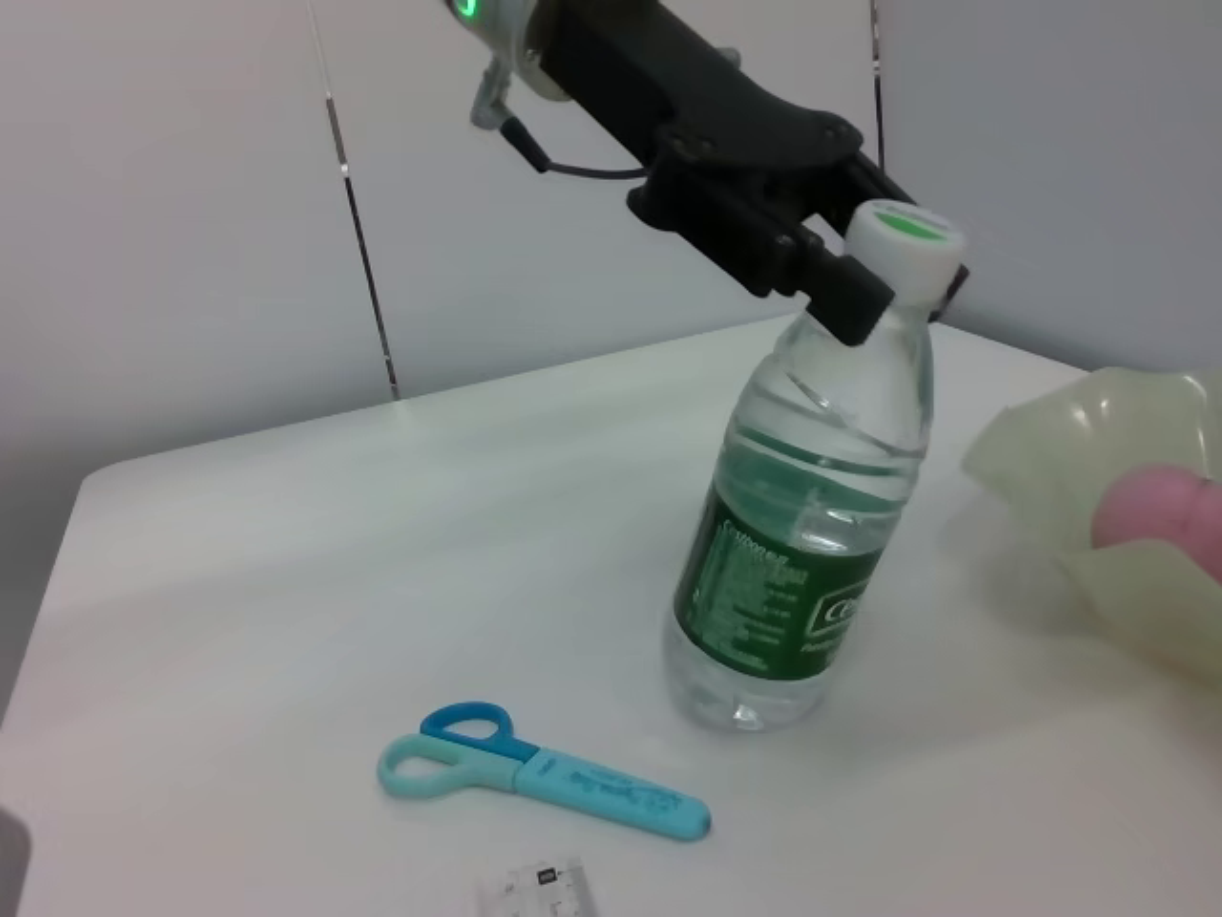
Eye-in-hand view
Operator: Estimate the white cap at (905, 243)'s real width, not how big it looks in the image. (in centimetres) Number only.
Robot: 3.2
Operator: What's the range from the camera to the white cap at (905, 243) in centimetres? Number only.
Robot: 31.6
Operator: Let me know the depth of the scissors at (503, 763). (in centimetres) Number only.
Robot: 38.7
